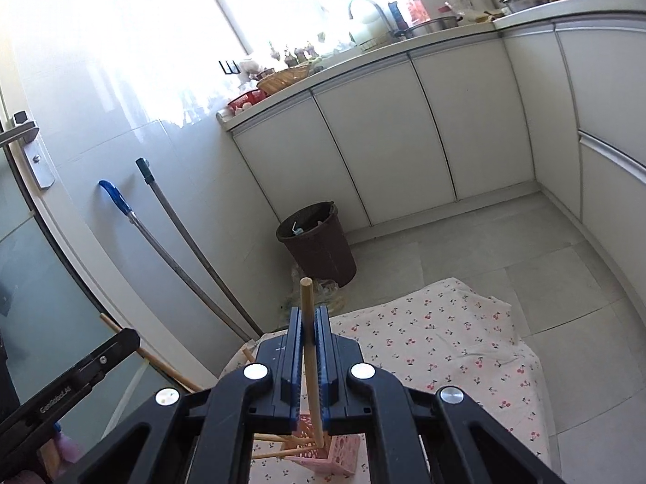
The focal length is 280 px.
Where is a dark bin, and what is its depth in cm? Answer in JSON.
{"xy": [320, 251], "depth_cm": 105.9}
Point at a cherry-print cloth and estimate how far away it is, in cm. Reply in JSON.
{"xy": [443, 334], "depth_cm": 45.4}
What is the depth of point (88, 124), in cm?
53.6
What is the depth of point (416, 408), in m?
0.067
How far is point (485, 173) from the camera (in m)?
1.006
